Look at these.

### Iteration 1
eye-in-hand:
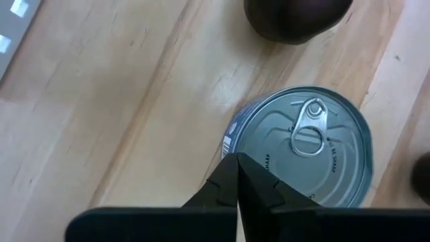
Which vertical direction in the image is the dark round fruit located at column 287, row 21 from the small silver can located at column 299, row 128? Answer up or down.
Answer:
up
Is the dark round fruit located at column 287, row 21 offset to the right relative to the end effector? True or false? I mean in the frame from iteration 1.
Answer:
True
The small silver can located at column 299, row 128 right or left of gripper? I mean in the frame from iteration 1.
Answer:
right

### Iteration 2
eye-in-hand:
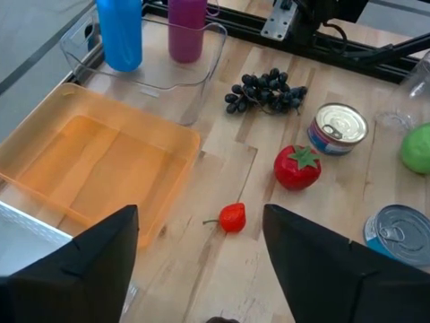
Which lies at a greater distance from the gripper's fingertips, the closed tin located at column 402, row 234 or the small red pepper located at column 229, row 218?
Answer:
closed tin
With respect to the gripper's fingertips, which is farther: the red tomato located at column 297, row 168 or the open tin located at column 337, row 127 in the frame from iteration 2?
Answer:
open tin
